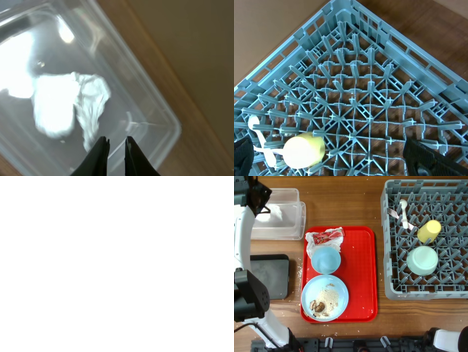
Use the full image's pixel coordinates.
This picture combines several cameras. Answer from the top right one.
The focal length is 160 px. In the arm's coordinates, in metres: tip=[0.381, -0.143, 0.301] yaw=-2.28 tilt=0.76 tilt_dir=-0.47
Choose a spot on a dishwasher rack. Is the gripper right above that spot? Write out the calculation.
Dishwasher rack: at (369, 98)
Spot straight below the gripper: (356, 139)
Error right in the image ≈ 0.036 m
Error up in the image ≈ 0.096 m
Image right, in the arm's axes = (cos(yaw), sin(yaw)) = (cos(-2.28), sin(-2.28)) = (-0.651, -0.759)
Image up, in the arm's axes = (-sin(yaw), cos(yaw)) = (0.759, -0.651)
Move = error right · image right + error up · image up = 0.036 · (-0.651, -0.759) + 0.096 · (0.759, -0.651) = (0.049, -0.090) m
Target = tip + move = (0.381, -0.143) + (0.049, -0.090) = (0.430, -0.233) m
Distance to move = √(0.049² + (-0.090)²) = 0.102 m
Lined up (within 0.02 m)? 0.102 ≥ 0.02, so no
